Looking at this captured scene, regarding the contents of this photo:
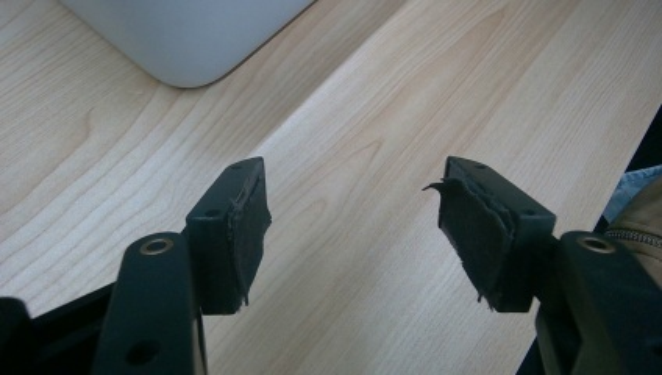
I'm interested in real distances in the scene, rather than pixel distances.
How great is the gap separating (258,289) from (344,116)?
0.354 ft

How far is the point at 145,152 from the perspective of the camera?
18.3 cm

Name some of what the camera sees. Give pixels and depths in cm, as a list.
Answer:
- wooden counter (375, 94): 20.8 cm

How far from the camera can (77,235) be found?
0.17 metres

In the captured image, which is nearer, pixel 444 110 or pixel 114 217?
pixel 114 217

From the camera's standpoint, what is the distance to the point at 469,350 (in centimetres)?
16.5

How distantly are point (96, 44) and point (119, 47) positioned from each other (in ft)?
0.11

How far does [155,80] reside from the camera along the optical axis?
19.8 cm

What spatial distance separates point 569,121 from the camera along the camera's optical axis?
215 millimetres

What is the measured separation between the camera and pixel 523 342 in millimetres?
169

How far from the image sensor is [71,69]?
195 millimetres

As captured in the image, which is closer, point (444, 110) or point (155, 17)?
point (155, 17)

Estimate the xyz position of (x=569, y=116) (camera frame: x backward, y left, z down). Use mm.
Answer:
(-216, -153, -46)

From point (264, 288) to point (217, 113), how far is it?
10.2cm

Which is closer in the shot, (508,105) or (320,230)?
(320,230)

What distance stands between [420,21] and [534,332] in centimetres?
20.1

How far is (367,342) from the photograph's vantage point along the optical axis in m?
0.16

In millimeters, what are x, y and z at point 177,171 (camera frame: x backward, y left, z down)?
(-182, 83, -9)
